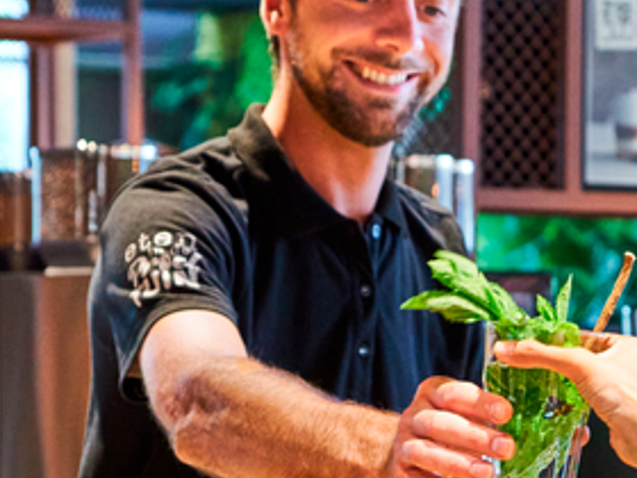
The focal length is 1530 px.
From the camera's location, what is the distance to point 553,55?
3.84 m

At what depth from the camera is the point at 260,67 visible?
1167cm

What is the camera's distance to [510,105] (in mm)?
3881

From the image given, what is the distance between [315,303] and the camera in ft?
7.02

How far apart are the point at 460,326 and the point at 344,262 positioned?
0.73 ft

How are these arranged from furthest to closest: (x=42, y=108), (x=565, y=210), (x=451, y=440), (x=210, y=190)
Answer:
(x=42, y=108), (x=565, y=210), (x=210, y=190), (x=451, y=440)

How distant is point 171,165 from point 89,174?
1.72m

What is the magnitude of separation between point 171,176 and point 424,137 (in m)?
1.74

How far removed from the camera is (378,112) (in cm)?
222

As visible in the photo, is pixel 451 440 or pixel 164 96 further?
pixel 164 96

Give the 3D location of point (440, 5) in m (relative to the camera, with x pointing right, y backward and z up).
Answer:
(0.18, -2.28, 0.35)

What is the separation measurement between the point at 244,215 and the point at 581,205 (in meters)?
1.88

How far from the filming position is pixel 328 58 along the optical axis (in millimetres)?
2230

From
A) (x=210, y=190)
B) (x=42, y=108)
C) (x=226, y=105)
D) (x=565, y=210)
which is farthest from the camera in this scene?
(x=226, y=105)

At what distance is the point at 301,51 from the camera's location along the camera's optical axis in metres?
2.27

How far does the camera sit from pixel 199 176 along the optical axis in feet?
6.88

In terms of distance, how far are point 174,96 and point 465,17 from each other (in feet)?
30.0

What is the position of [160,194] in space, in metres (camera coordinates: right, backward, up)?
(-0.21, -2.03, 0.06)

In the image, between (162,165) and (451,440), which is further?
(162,165)

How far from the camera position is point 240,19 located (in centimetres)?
1223

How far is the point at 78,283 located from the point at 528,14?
1.32 m

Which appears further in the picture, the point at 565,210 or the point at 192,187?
the point at 565,210

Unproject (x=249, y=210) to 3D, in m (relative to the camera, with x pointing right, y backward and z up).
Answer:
(-0.10, -2.14, 0.04)
